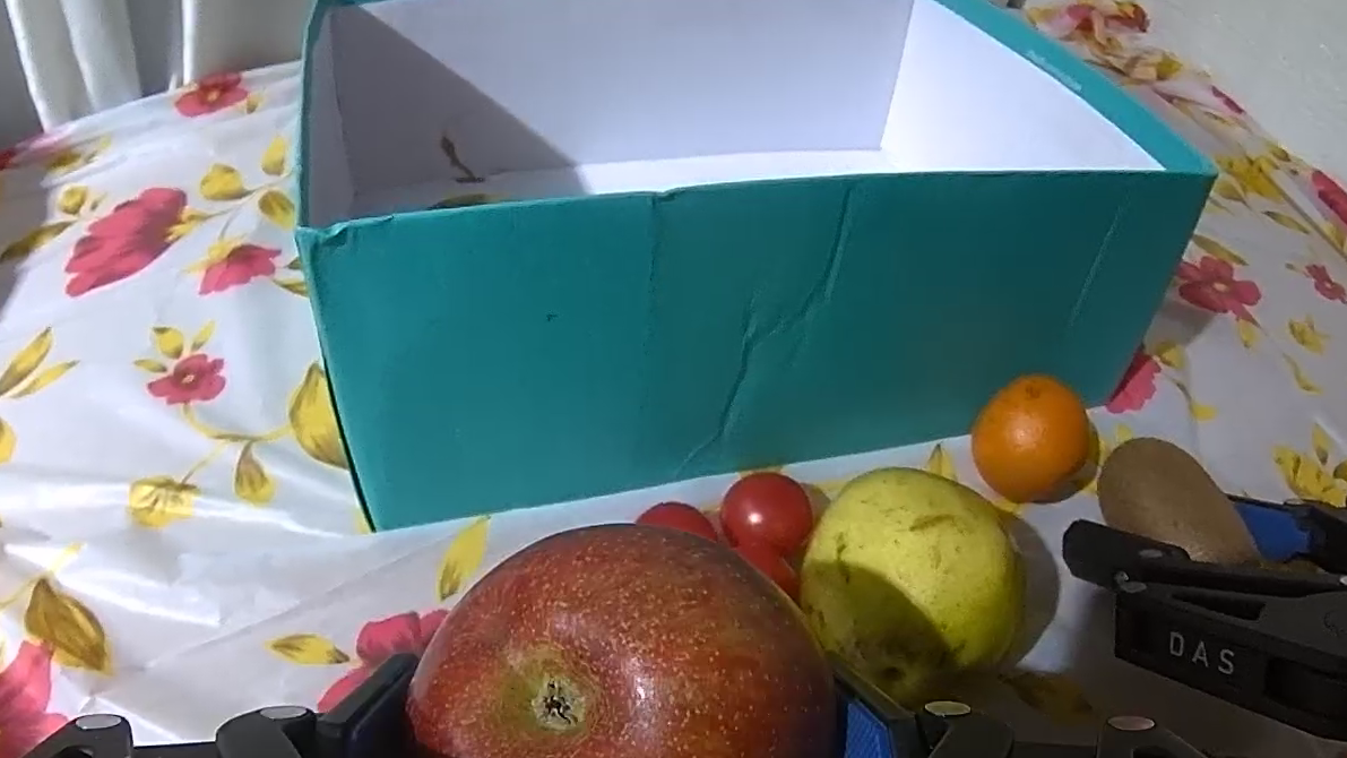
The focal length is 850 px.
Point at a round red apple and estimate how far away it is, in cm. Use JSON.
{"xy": [623, 705], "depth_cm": 10.1}
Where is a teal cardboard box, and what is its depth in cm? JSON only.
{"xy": [630, 220], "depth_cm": 17.7}
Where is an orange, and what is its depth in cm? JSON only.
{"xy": [1033, 435], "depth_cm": 23.9}
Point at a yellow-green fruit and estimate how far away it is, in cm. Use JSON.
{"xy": [913, 567], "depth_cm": 18.0}
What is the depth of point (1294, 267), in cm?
39.9
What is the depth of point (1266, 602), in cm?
15.1
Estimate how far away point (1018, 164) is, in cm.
32.6
